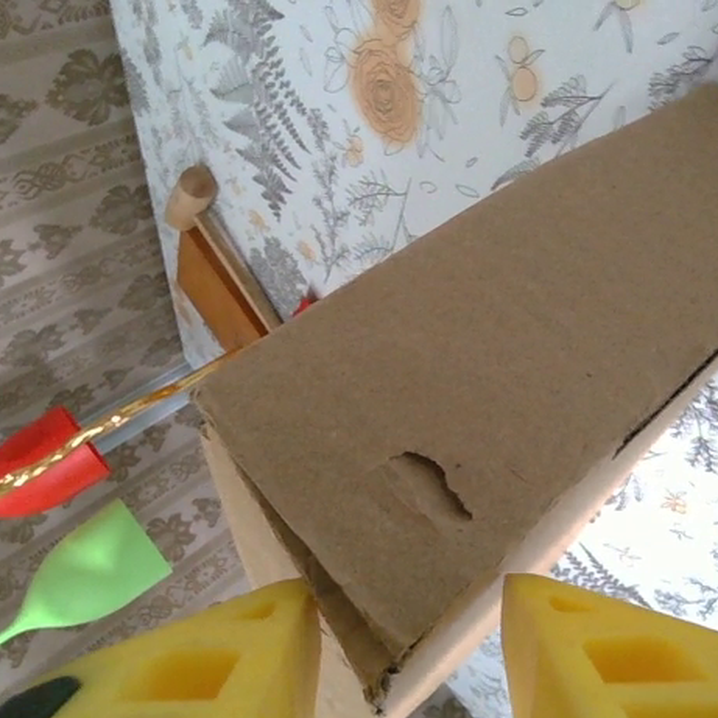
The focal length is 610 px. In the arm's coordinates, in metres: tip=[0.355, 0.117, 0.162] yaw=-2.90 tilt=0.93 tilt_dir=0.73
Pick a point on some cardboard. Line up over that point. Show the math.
Cardboard: at (441, 421)
Going straight down, the gripper lands at: (414, 604)
Error right in the image: about -0.013 m (as if seen from straight overhead; perspective puts the point's pixel right of the landing spot)
Error up in the image: about 0.019 m
Image right, in the arm's axes = (cos(yaw), sin(yaw)) = (cos(-2.90), sin(-2.90)) = (-0.971, -0.239)
Image up, in the arm's axes = (-sin(yaw), cos(yaw)) = (0.239, -0.971)
Move = error right * image right + error up * image up = -0.013 * (-0.971, -0.239) + 0.019 * (0.239, -0.971) = (0.017, -0.015) m
Target = tip + move = (0.355, 0.117) + (0.017, -0.015) = (0.372, 0.102) m
Distance to move = sqrt(0.017^2 + (-0.015)^2) = 0.023 m
Lined up before the move (within 0.02 m)? 0.023 >= 0.02, so no
